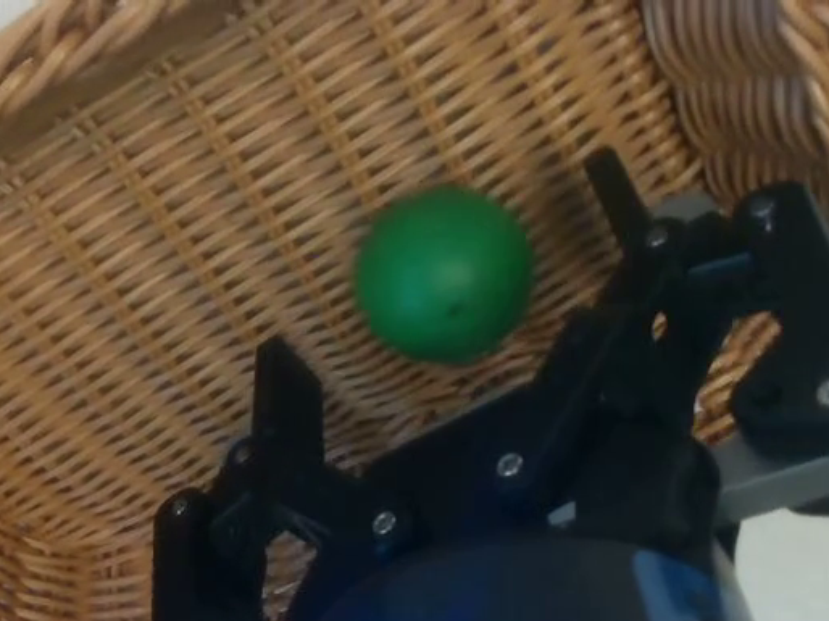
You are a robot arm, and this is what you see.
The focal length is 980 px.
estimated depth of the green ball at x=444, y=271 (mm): 235
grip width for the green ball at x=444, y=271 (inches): 1.7
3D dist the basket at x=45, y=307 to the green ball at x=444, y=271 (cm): 11.3
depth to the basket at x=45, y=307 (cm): 27.3
